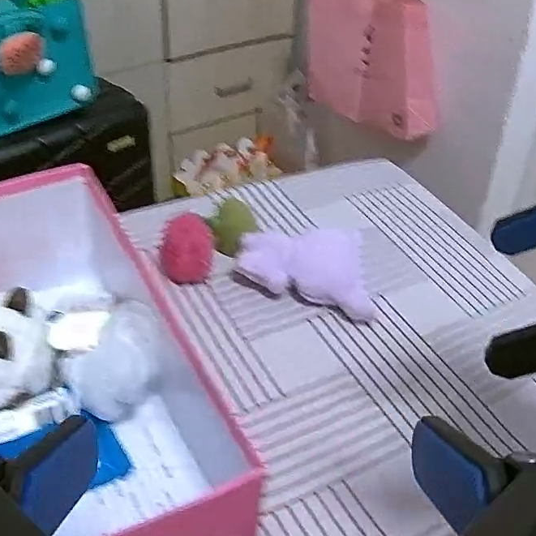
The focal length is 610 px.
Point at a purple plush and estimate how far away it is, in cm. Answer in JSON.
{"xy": [315, 261], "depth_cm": 48.0}
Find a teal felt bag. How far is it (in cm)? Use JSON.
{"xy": [0, 66], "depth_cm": 84.2}
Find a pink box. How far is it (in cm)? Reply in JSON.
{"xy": [45, 231], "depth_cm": 44.6}
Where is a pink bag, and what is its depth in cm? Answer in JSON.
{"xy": [370, 30], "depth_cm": 106.5}
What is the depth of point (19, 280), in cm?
46.1
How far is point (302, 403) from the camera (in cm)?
41.4
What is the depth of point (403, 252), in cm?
54.5
